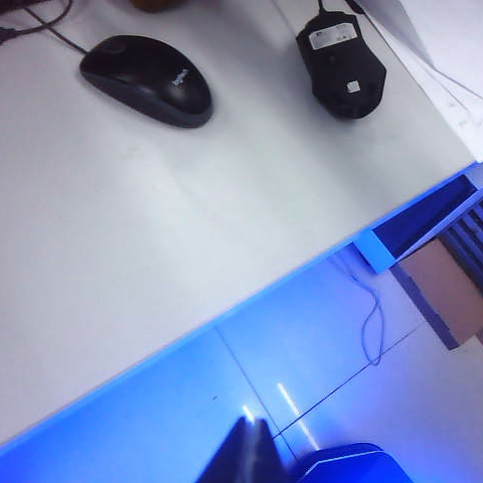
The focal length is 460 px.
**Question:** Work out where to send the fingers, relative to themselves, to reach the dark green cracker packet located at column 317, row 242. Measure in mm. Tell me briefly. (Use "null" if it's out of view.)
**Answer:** null

